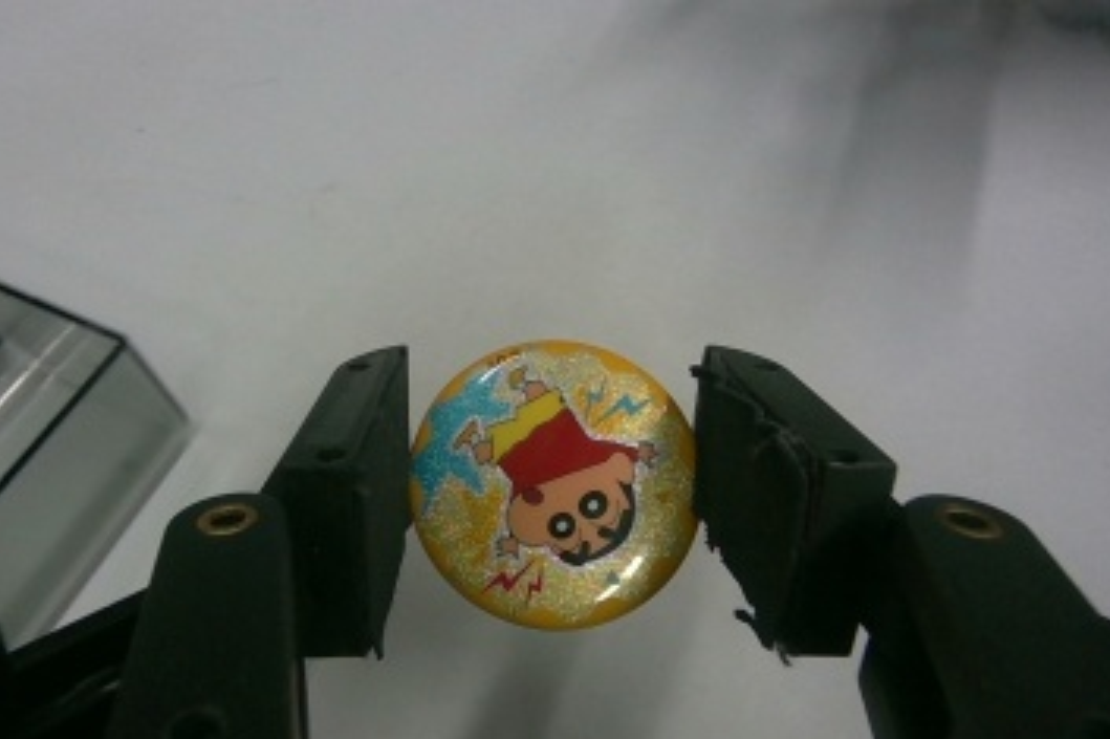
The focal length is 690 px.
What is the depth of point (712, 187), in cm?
20.9
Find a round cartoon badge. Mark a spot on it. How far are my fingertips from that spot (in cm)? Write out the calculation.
Where the fingertips would meet: pixel (551, 389), depth ≈ 11.2 cm
Round cartoon badge: pixel (551, 448), depth ≈ 9.0 cm
Ahead = object depth − fingertip depth = 9.0 − 11.2 = -2.2 cm
Right of the fingertips ≈ -0.2 cm
Down from the fingertips ≈ 0.7 cm
Total distance = √(ahead² + right² + down²) = √((-2.2)² + (-0.2)² + 0.7²) = 2.3 cm
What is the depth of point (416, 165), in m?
0.217
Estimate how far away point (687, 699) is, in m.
0.138
